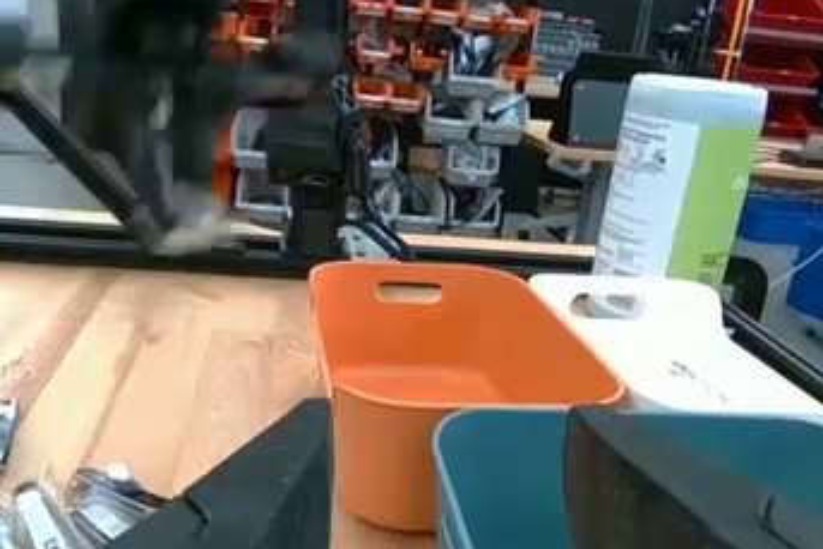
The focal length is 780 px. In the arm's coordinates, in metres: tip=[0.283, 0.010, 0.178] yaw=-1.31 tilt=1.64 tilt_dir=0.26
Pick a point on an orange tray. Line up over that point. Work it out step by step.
Orange tray: at (442, 339)
Going straight down, the gripper lands: below the picture
Offset right in the picture ≈ 0.052 m
Offset up in the picture ≈ 0.416 m
Picture right, in the arm's axes = (cos(yaw), sin(yaw)) = (cos(-1.31), sin(-1.31)) = (0.258, -0.966)
Picture up, in the arm's axes = (-sin(yaw), cos(yaw)) = (0.966, 0.258)
Move = offset right · picture right + offset up · picture up = 0.052 · (0.258, -0.966) + 0.416 · (0.966, 0.258) = (0.415, 0.057) m
Target = tip + move = (0.283, 0.010) + (0.415, 0.057) = (0.698, 0.067) m
Distance to move = √(0.415² + 0.057²) = 0.419 m
Lined up already (within 0.02 m)? 0.419 ≥ 0.02, so no
